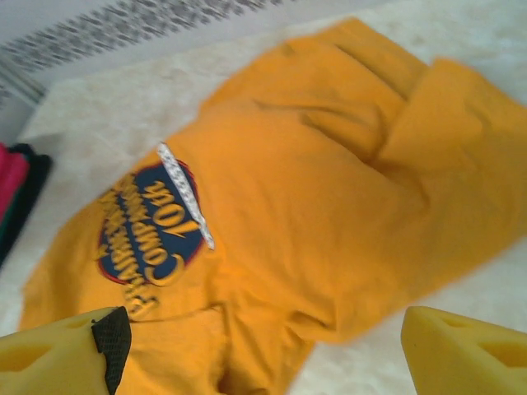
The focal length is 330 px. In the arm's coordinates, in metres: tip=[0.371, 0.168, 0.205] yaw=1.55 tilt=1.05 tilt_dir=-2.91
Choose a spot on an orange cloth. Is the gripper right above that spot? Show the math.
Orange cloth: pixel (354, 173)
Going straight down, the gripper lands at: (364, 368)
Offset right in the picture ≈ 0.021 m, after correcting for the viewing angle (in raw pixels, the point is left of the landing spot)
Offset up in the picture ≈ 0.142 m
Picture right, in the arm's axes = (cos(yaw), sin(yaw)) = (cos(1.55), sin(1.55)) = (0.021, 1.000)
Picture up, in the arm's axes = (-sin(yaw), cos(yaw)) = (-1.000, 0.021)
Move = offset right × picture right + offset up × picture up = 0.021 × (0.021, 1.000) + 0.142 × (-1.000, 0.021) = (-0.142, 0.024) m
Goal = tip + move = (0.371, 0.168) + (-0.142, 0.024) = (0.229, 0.192) m
Distance to move = √((-0.142)² + 0.024²) = 0.144 m
Lined up (within 0.02 m)? 0.144 ≥ 0.02, so no
